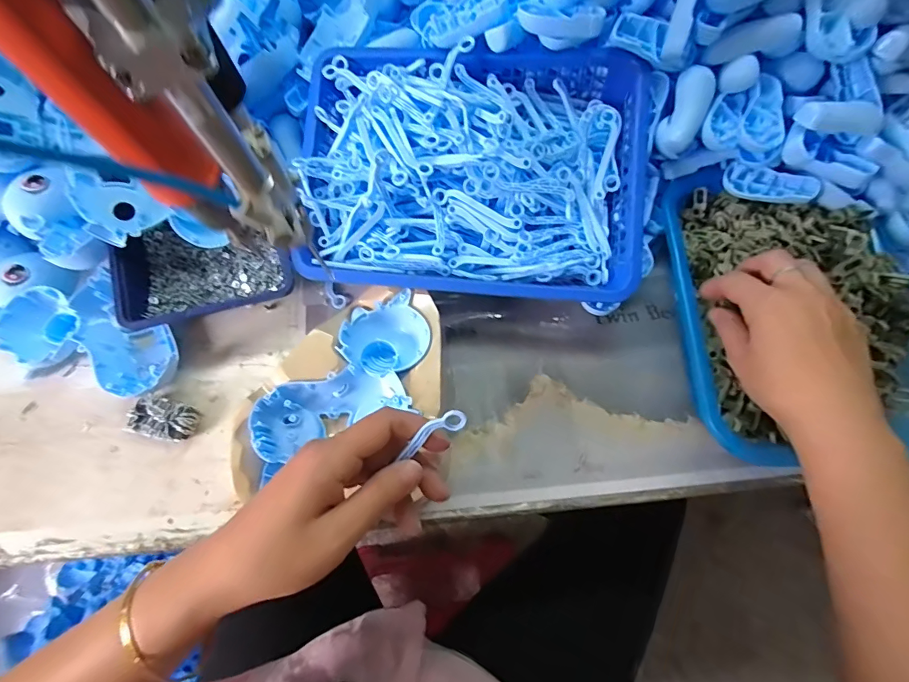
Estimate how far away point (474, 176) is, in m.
0.343
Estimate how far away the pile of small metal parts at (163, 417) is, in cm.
36.6
